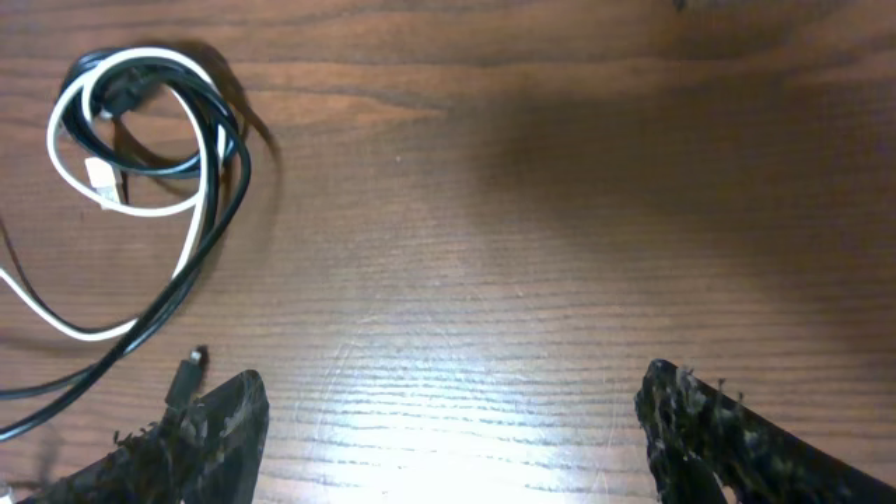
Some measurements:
How far forward must the end effector still travel before its fingertips draw even with the white plug at (104,175)? A rough figure will do.
Answer:
6 in.
Sideways move to line up with the white plug at (104,175), please.
(A) right 7 in (B) left 7 in
Answer:
B
wrist cam says up or down from the tool axis for the white plug at (104,175)?
(A) down (B) up
Answer:
B
